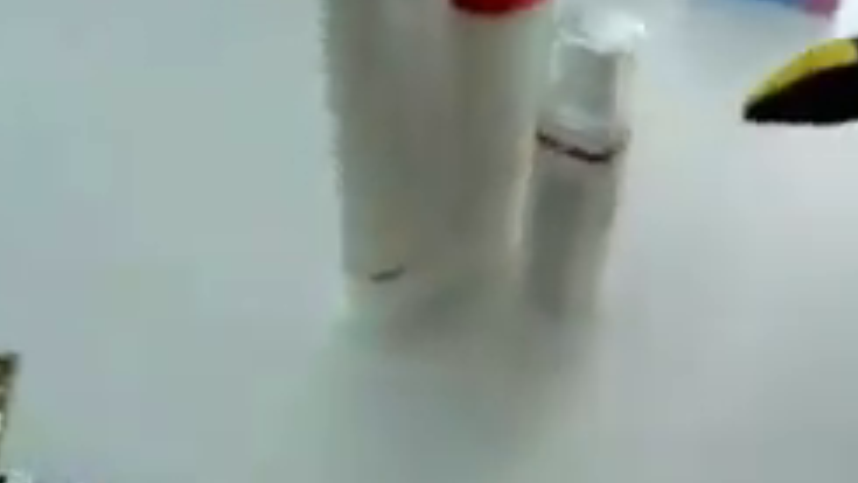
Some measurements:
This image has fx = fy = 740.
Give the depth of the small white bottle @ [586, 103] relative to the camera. 23.1 cm
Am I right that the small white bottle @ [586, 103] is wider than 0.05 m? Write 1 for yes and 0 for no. 0
